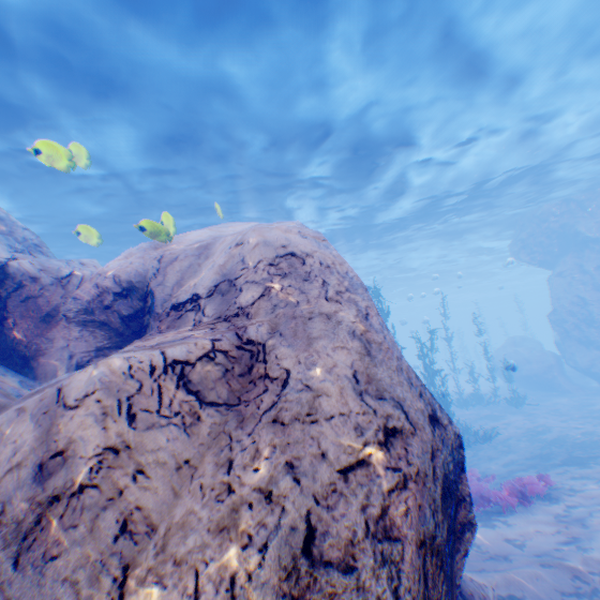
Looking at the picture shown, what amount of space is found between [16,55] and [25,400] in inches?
418

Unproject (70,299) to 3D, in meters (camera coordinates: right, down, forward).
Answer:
(-3.49, 0.00, 5.08)

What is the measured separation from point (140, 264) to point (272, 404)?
358cm

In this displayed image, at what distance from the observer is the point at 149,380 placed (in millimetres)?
2818

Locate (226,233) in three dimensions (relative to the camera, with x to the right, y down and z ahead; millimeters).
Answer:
(-1323, -1191, 6127)

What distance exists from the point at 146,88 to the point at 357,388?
11678 millimetres

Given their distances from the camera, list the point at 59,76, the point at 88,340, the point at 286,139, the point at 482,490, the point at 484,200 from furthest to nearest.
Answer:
1. the point at 484,200
2. the point at 286,139
3. the point at 59,76
4. the point at 482,490
5. the point at 88,340

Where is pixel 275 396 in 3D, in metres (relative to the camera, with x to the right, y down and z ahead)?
(-0.20, 0.81, 2.82)

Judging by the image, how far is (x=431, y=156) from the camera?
1671 cm

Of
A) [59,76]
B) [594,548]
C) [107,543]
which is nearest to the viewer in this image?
[107,543]

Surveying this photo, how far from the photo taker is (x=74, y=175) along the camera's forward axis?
1398cm

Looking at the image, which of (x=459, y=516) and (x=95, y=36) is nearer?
(x=459, y=516)

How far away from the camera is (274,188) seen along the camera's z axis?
1737 centimetres

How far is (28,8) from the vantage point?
7.87m

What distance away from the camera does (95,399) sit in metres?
2.58

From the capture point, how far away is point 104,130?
11.8 metres

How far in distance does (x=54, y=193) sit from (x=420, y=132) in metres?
16.1

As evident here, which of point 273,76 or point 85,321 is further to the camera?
point 273,76

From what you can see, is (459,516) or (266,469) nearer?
(266,469)

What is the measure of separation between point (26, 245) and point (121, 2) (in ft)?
20.1

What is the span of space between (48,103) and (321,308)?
478 inches

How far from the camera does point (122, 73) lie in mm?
9860

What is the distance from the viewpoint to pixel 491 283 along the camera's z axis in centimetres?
5630
